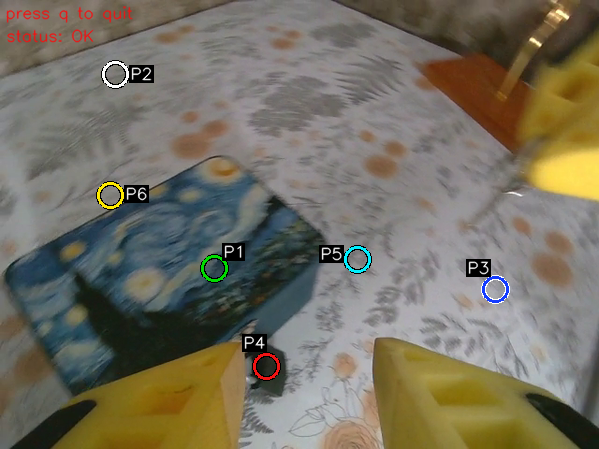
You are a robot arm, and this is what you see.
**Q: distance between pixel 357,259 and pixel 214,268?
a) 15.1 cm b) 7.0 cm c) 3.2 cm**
a) 15.1 cm

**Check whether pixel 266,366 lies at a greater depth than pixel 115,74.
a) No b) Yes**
a) No

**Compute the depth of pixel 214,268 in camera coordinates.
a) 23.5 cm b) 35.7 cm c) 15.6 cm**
a) 23.5 cm

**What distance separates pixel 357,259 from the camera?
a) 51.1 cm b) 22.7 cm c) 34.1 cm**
c) 34.1 cm

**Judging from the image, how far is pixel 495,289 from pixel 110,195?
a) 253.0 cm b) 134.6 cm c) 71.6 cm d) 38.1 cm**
d) 38.1 cm

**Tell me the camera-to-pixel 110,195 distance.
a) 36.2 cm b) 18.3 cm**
a) 36.2 cm

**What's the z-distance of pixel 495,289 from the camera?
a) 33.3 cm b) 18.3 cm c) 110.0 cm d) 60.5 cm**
a) 33.3 cm

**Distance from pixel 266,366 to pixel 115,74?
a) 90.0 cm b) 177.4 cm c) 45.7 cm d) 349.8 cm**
c) 45.7 cm

